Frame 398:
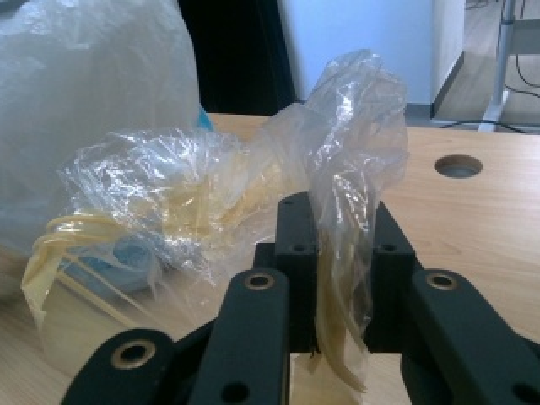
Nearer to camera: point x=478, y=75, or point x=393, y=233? point x=393, y=233
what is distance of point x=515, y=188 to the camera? about 0.348 meters
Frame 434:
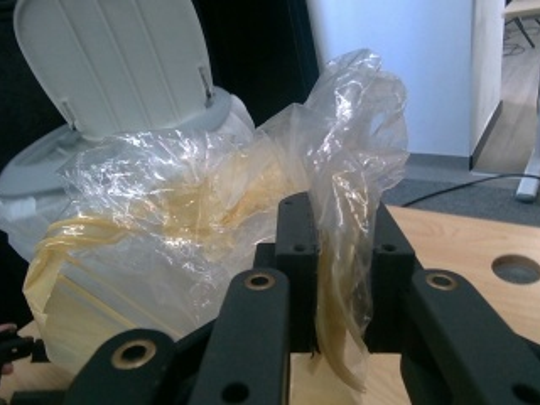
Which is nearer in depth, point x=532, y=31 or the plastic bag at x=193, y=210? the plastic bag at x=193, y=210
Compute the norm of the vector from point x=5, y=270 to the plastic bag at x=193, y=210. about 1.245 meters
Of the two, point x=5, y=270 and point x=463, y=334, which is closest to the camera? point x=463, y=334
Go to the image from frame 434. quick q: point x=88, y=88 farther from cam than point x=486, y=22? no
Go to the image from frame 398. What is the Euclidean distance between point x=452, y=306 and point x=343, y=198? about 0.034 meters
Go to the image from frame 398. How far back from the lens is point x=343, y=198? about 0.087 meters
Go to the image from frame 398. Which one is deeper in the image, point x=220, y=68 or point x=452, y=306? point x=220, y=68
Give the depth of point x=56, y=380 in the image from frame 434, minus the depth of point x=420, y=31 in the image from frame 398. -1.087 meters
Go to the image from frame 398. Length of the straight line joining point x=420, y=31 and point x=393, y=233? about 1.737 meters
